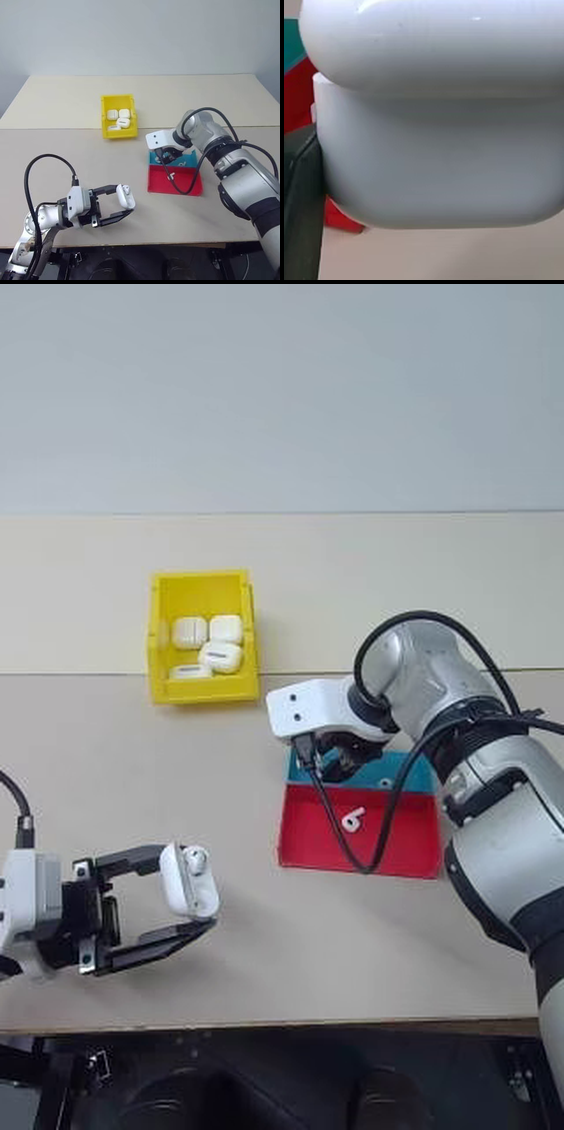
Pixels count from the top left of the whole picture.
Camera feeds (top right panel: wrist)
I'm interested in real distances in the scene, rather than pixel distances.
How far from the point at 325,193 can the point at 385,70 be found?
0.115ft

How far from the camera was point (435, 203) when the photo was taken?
0.09 metres

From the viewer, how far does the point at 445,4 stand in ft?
0.22

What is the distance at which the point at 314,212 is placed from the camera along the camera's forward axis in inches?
3.41

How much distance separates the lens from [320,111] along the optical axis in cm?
8.6

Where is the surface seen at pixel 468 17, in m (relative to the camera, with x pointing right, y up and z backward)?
(0.006, 0.017, -0.068)

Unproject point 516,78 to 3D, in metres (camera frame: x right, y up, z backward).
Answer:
(0.013, 0.009, -0.072)

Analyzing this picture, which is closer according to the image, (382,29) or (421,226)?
(382,29)

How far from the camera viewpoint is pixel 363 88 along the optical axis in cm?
7.3

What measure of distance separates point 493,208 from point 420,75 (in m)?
0.03

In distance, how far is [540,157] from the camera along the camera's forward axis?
87mm

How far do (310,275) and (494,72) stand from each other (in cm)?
4.4

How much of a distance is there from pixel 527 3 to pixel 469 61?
0.01 metres

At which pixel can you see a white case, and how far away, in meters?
(462, 80), 0.072 meters

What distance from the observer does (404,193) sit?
89mm

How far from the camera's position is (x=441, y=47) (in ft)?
0.23
